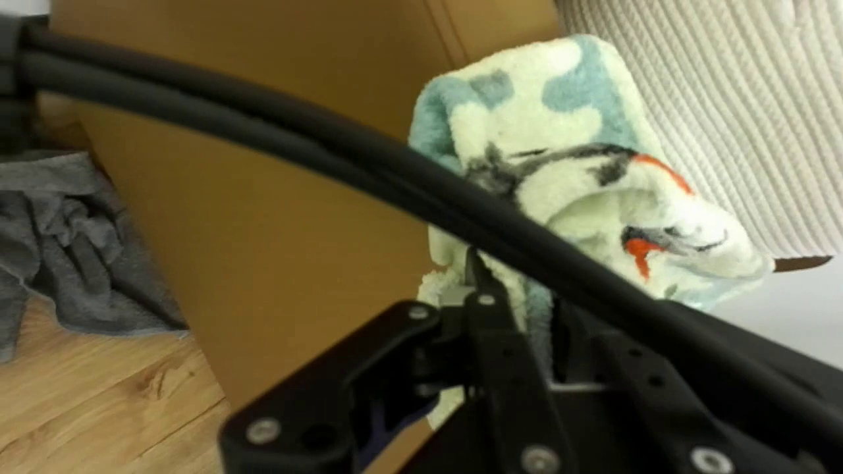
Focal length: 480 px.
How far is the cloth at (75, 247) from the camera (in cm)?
66.4
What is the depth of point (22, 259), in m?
0.608
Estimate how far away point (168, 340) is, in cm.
75.5
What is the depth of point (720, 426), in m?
0.075
